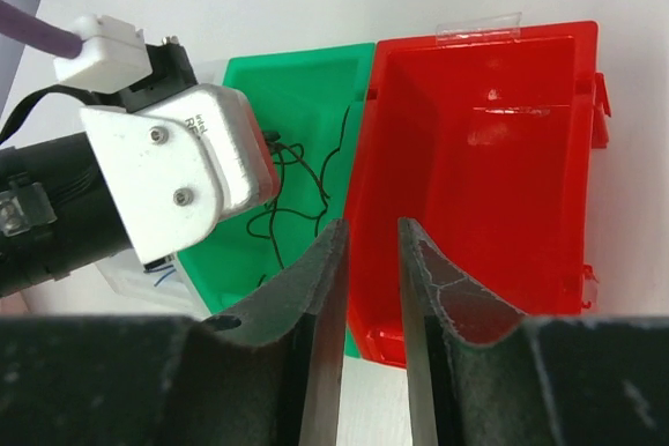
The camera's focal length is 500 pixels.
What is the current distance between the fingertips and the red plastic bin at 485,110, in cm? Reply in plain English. Straight-line range from the fingertips to the red plastic bin at 485,110: 20.1 cm.
